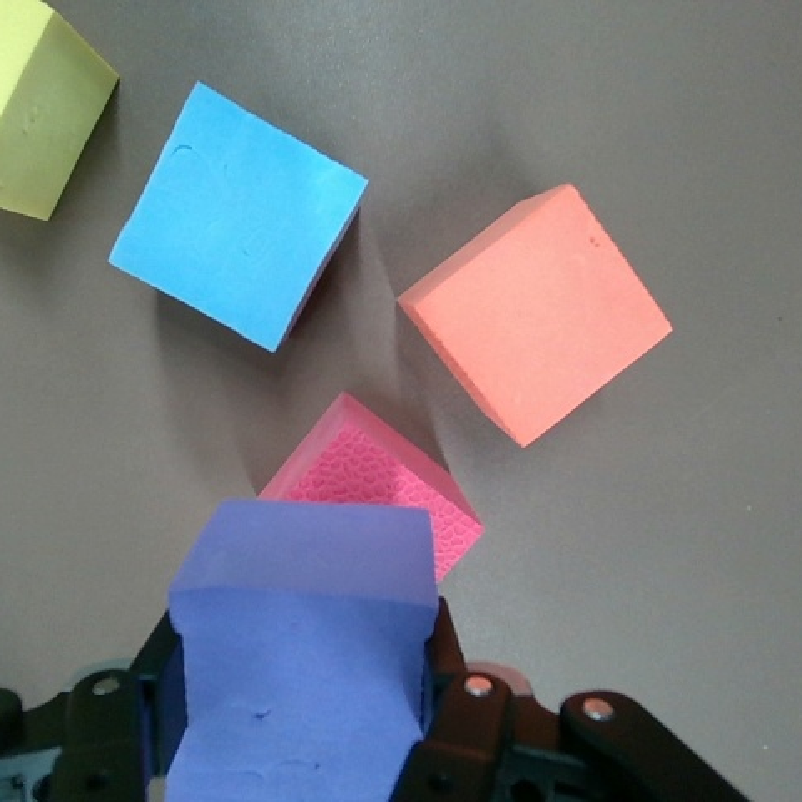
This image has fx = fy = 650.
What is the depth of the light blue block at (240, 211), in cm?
19.8
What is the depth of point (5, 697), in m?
0.110
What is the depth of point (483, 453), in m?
0.276
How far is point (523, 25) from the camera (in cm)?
24.6
